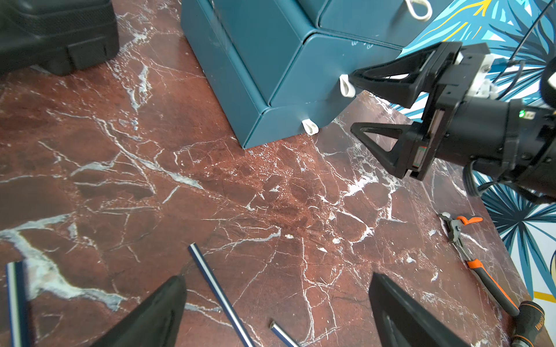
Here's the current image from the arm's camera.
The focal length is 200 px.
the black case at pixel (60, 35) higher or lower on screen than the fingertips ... higher
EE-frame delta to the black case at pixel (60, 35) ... 7.1 inches left, 4.3 inches up and 5.1 inches forward
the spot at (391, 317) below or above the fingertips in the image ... below
